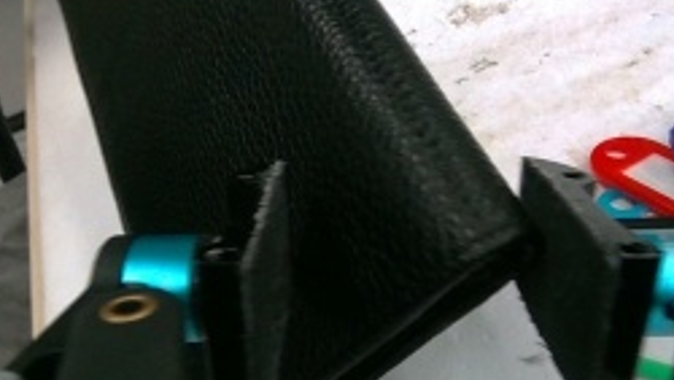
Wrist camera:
Say which is more distant from the camera: the spot at column 413, row 101 or the spot at column 60, row 160.
That would be the spot at column 60, row 160.
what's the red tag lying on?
the whitish, marked-up table
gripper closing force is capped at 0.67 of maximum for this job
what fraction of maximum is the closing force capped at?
it's capped at 0.67 of maximum.
In this picture, how far from the camera is the spot at column 68, row 273? I need it in mm.
Maybe 190 millimeters.
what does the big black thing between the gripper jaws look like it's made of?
it looks like grained black leather, or something made to look like it.
Let me check the distance from the pouch at pixel column 327, row 130 to the spot at column 60, row 160. I need it in mm.
Around 160 millimeters.
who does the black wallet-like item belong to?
i can't tell who owns it from the photo.
Seen from the camera, which is farther off, the spot at column 513, row 184 or the pouch at pixel column 327, row 130?
Looks like the spot at column 513, row 184.
